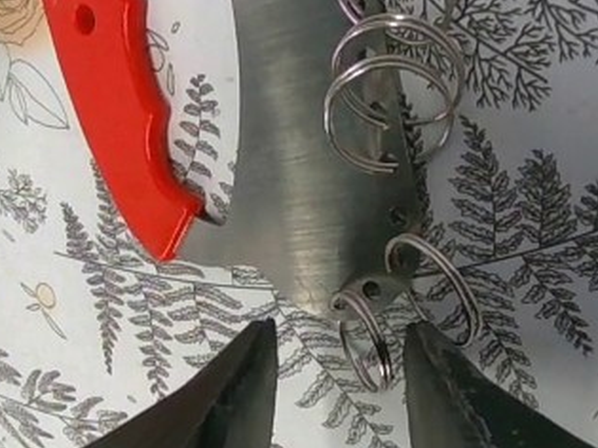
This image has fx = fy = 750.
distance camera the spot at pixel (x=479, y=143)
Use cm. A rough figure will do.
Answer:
13 centimeters
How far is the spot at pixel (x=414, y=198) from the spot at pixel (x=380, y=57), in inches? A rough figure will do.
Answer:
1 inch
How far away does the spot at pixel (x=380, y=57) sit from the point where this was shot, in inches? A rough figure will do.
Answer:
6 inches
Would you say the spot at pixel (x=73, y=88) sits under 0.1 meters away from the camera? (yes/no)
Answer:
no
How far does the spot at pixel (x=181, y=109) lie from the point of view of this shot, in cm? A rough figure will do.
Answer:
17 centimeters
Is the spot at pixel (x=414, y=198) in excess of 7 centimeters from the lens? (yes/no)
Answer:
yes
